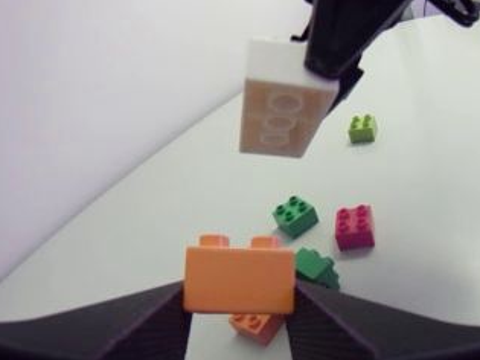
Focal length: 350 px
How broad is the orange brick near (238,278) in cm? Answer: 1.9
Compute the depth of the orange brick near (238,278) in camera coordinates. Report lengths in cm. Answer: 10.5
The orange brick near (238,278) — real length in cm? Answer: 3.4
